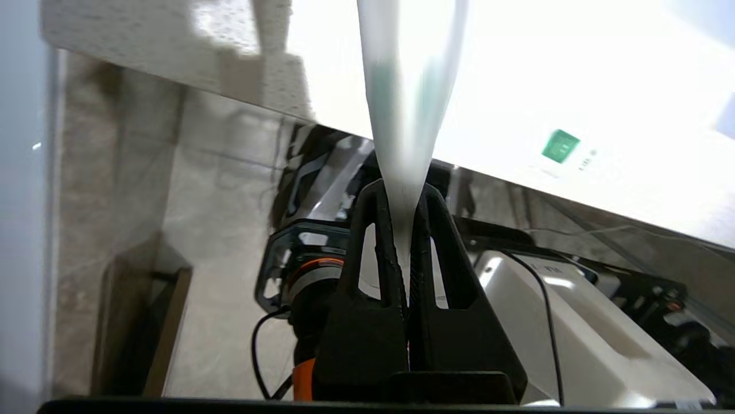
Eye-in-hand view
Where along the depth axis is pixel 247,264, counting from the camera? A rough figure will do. 135 centimetres.
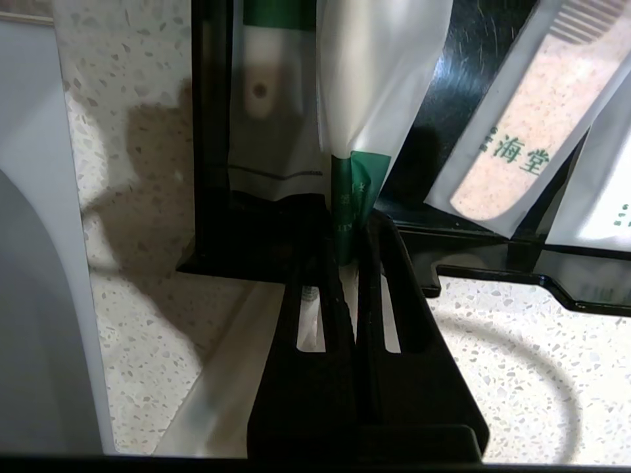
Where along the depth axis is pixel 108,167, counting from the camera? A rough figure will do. 18 centimetres.
